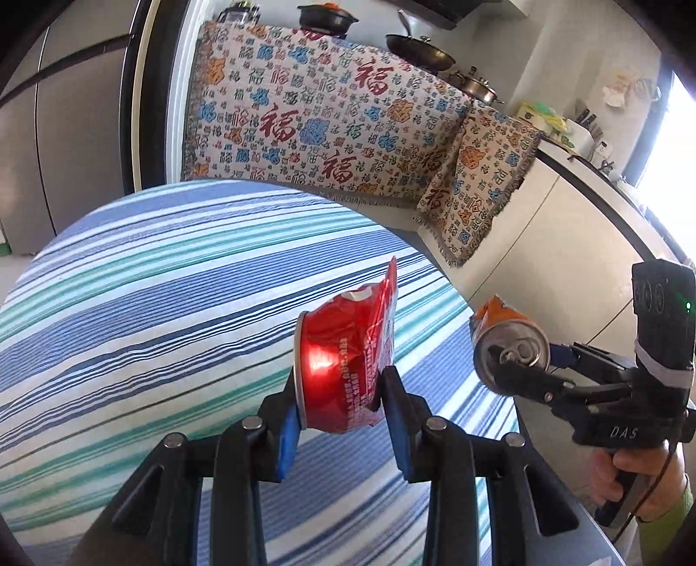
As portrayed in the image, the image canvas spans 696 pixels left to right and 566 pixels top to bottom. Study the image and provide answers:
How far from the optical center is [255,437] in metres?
0.072

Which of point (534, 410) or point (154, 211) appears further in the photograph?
point (534, 410)

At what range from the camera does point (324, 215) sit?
421 millimetres

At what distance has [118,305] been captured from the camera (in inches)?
7.81

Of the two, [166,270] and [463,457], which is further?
[166,270]

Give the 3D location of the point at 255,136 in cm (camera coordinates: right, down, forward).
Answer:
(-28.1, -52.0, 70.6)

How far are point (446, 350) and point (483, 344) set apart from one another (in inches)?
6.00

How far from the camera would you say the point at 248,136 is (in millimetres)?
697

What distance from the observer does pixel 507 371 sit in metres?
0.134

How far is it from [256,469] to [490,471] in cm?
7.2

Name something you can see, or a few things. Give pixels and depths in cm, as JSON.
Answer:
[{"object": "red can", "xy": [343, 361], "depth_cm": 8.9}]

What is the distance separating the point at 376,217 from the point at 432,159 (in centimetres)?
35.9

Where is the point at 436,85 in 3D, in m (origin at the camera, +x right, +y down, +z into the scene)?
(0.328, -0.753, 0.670)

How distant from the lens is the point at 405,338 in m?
0.295

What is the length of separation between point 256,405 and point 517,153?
39.08 inches

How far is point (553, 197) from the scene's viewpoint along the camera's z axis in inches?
23.21

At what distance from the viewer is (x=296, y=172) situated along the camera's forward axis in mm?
855

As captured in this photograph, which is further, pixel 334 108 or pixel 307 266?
pixel 334 108
